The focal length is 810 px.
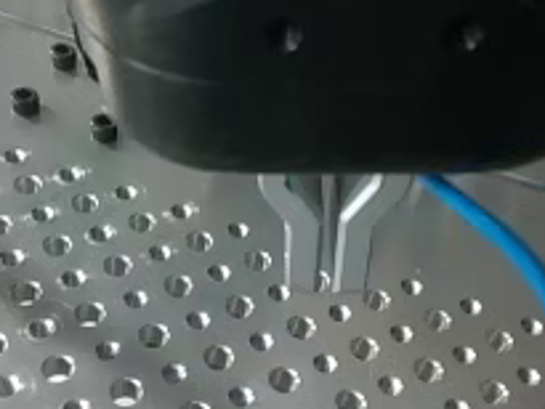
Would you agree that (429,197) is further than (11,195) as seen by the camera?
Yes

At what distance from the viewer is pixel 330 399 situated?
22.9cm

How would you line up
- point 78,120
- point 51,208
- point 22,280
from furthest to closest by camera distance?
point 78,120, point 51,208, point 22,280

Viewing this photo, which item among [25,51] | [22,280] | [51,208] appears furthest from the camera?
[25,51]

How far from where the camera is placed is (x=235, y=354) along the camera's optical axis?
0.768ft

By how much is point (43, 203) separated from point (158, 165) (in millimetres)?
42

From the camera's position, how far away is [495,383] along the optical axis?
0.243m

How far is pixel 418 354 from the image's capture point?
245 millimetres

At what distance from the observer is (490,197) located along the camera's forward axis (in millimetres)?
301

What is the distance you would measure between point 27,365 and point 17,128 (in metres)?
0.098

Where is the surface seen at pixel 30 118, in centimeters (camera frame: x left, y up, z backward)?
(8.7, 3.1, -28.9)

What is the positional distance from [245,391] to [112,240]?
0.067 meters

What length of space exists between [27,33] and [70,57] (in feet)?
0.089

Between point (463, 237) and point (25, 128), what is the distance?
0.159m

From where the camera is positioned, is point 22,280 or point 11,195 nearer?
point 22,280

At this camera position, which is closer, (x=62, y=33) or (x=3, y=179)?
(x=3, y=179)

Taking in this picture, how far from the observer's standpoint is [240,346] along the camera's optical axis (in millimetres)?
236

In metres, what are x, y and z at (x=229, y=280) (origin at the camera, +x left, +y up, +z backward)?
(0.013, -0.024, -0.253)

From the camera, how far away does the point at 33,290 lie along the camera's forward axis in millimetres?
238

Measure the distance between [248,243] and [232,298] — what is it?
0.024m

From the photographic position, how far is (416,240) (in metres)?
0.279

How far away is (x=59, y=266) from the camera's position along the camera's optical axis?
0.805 ft

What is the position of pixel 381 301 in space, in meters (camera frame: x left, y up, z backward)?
(-0.035, -0.031, -0.259)
